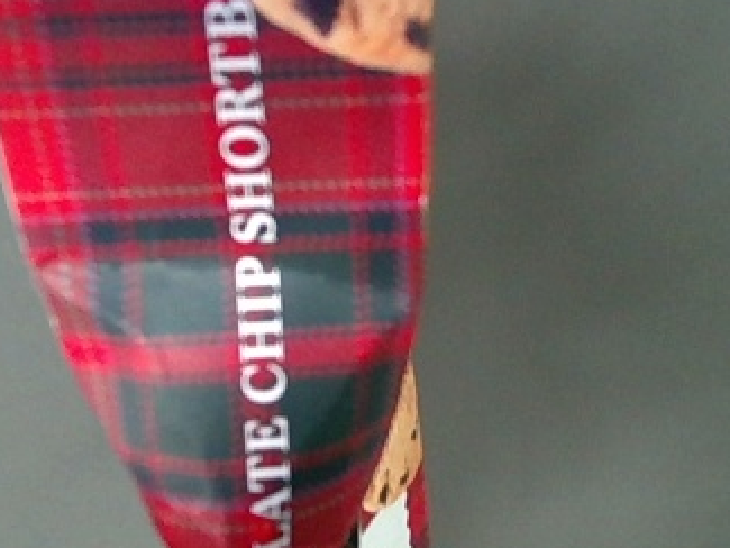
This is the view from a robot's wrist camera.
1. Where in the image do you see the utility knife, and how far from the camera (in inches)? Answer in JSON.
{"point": null, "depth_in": null}
2. Q: distance between the point at column 214, row 19 and the carton located at column 241, row 201 in inches? Answer in JSON.
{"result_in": 0.6}
